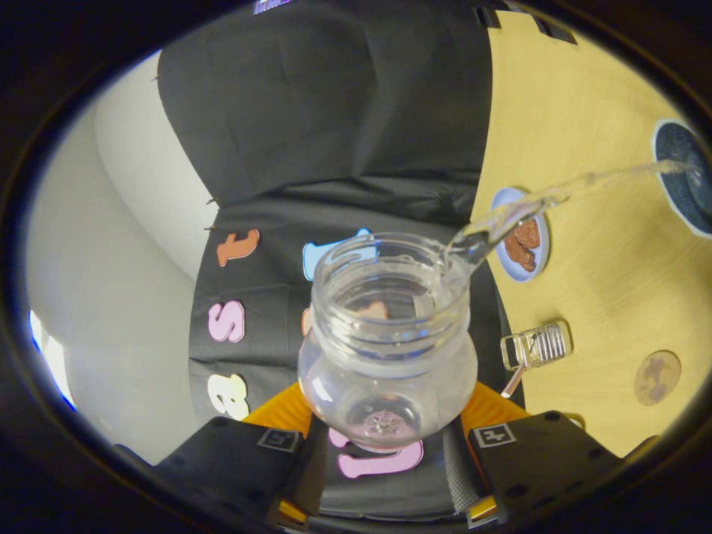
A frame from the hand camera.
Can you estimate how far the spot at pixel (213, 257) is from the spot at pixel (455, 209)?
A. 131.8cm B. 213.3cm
A.
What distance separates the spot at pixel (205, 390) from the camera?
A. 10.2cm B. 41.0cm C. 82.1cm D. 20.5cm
C.
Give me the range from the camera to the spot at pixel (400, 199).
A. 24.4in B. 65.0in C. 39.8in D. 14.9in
C.
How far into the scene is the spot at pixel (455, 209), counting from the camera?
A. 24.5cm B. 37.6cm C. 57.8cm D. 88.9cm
D.
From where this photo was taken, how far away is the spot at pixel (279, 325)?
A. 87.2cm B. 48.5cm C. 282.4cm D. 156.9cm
A.
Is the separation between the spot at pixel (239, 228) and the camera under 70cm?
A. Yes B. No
B.
